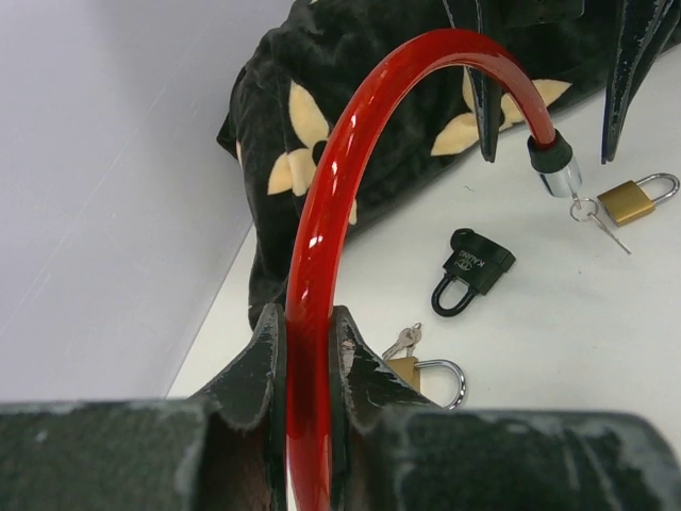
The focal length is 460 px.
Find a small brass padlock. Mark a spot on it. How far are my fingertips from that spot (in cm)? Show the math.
Where the fingertips would meet: at (311, 314), depth: about 14.9 cm
Small brass padlock: at (628, 204), depth: about 40.1 cm
Ahead = object depth - fingertip depth = 40.1 - 14.9 = 25.2 cm
Right of the fingertips: about 27.5 cm
Down from the fingertips: about -6.4 cm
Straight-line distance = sqrt(ahead^2 + right^2 + down^2) = sqrt(25.2^2 + 27.5^2 + (-6.4)^2) = 37.8 cm
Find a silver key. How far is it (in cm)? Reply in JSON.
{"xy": [409, 338], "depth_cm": 47.7}
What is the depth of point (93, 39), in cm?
64.8
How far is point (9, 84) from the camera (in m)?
0.58
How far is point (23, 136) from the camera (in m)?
0.59
